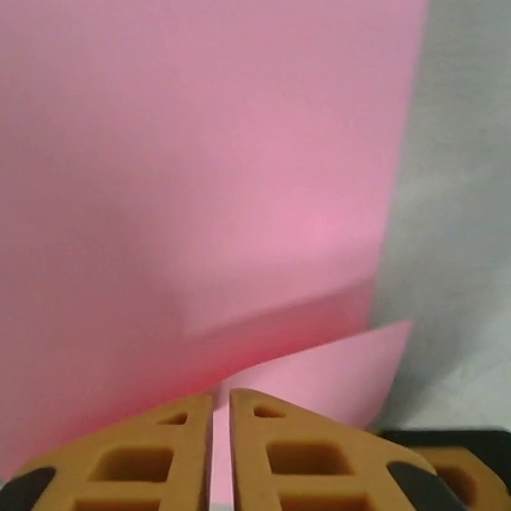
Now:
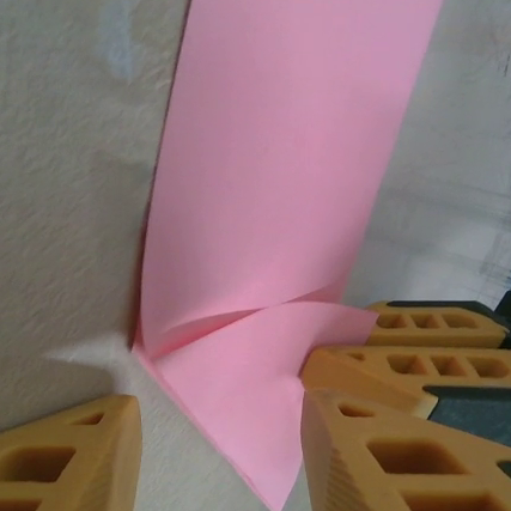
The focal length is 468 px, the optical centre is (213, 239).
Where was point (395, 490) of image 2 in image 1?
on the gripper
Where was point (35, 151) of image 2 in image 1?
out of view
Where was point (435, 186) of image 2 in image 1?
out of view
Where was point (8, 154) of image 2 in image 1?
out of view
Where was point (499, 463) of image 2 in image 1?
on the gripper
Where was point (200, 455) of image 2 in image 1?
hidden
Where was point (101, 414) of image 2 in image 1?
on the gripper
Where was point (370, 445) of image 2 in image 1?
on the gripper
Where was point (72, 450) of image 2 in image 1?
on the gripper
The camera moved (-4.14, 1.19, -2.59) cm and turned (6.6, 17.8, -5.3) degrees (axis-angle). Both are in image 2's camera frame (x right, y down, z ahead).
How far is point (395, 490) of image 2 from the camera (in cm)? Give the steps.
In image 1: it moves with the camera, so can't triangulate
Estimated depth ≈ 5.7 cm
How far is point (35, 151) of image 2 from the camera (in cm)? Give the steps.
In image 1: out of view, so can't triangulate
Estimated depth ≈ 6.5 cm
